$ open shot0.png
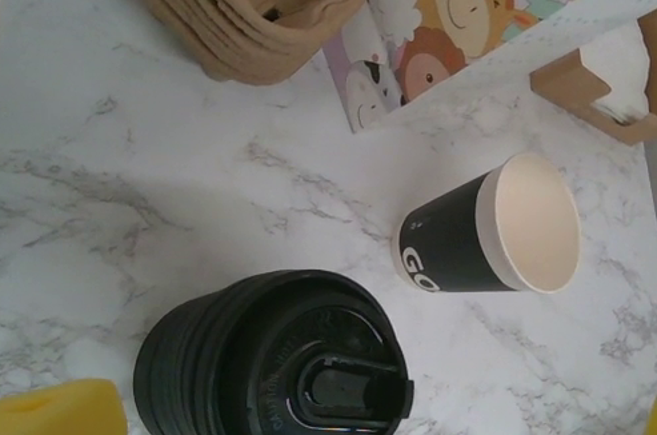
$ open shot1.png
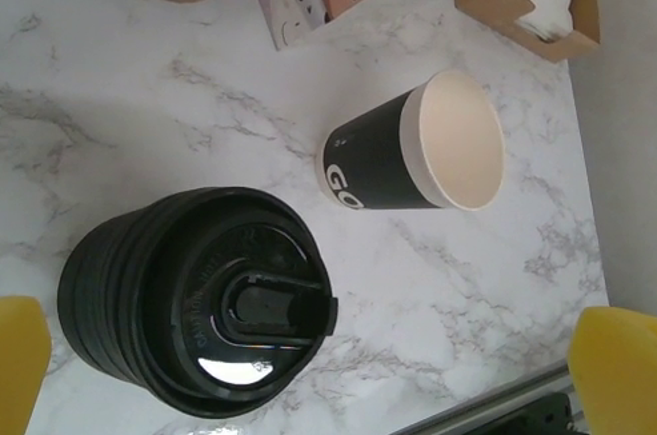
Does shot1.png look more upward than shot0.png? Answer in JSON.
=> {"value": "no"}
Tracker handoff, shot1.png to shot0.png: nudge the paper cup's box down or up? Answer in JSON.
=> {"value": "down"}
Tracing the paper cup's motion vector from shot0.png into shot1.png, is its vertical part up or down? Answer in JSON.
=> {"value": "up"}
